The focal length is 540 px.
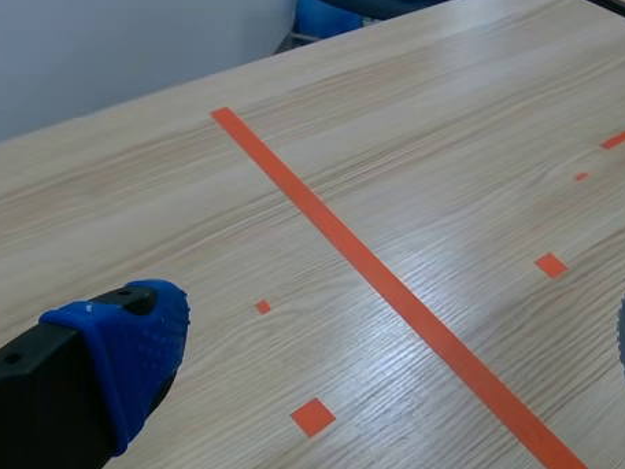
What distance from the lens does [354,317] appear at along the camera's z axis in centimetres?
37.0

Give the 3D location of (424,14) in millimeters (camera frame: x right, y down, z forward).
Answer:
(145, -282, 706)

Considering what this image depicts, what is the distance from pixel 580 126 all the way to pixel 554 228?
160 mm

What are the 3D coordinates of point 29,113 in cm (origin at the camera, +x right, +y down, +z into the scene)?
(-61.1, -26.0, 125.1)

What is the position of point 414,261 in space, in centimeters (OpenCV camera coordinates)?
(7.8, 2.0, 40.6)

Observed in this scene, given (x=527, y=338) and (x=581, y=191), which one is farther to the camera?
(x=581, y=191)

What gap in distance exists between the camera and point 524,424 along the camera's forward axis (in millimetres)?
308

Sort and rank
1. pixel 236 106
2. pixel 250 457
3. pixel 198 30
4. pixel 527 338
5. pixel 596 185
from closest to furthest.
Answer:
pixel 250 457 < pixel 527 338 < pixel 596 185 < pixel 236 106 < pixel 198 30

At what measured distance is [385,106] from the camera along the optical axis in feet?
1.823

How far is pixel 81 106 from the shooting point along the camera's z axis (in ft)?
4.337

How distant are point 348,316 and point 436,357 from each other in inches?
2.63

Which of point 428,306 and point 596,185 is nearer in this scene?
point 428,306

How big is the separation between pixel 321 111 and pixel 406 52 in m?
0.159

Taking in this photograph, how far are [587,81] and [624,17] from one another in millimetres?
201

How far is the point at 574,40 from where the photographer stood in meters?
0.655

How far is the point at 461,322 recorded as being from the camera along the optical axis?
1.191 feet

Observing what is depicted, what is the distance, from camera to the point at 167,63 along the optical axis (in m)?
1.539

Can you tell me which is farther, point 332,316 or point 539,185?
point 539,185

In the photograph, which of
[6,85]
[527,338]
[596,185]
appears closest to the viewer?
[527,338]

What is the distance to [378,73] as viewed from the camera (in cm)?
60.2

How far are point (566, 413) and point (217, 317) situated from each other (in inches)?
9.32

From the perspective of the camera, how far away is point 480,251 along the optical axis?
1.348 feet

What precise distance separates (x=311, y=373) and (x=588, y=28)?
1.980 feet
